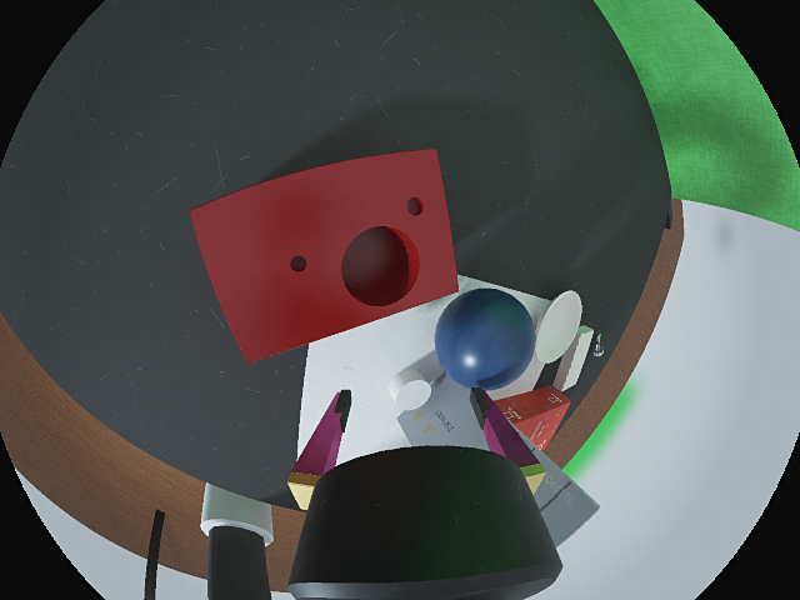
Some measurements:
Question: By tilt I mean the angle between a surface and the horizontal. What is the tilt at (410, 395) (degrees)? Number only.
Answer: 0

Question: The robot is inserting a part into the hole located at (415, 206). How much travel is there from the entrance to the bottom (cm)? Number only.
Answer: 0.5

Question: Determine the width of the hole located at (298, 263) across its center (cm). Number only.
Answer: 0.6

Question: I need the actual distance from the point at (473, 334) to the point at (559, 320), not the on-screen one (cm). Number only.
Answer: 17.1

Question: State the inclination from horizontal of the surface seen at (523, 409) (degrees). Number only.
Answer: 90

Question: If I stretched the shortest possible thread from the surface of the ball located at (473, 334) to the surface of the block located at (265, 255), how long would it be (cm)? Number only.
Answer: 2.1

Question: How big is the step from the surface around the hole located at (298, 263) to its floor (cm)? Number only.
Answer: 0.5

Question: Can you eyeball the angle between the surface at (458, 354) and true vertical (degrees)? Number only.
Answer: 23

